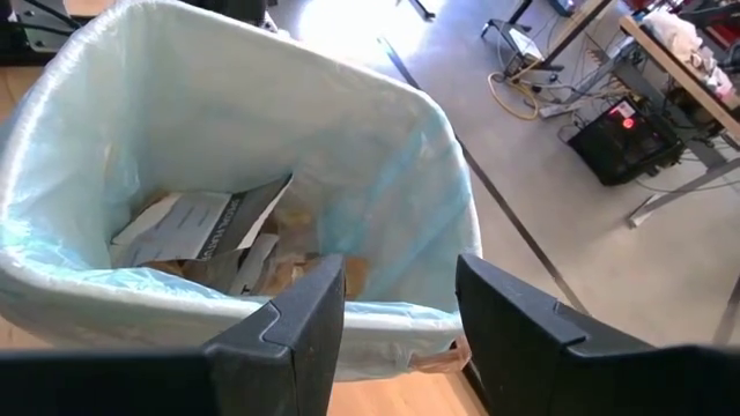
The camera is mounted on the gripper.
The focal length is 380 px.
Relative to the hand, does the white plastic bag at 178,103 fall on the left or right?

It's left for the white plastic bag at 178,103.

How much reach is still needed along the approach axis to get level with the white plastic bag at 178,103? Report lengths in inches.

About 6.9 in.

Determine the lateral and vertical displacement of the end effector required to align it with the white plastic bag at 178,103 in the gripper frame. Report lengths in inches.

You'd move 5.7 in to the left and 1.3 in up.

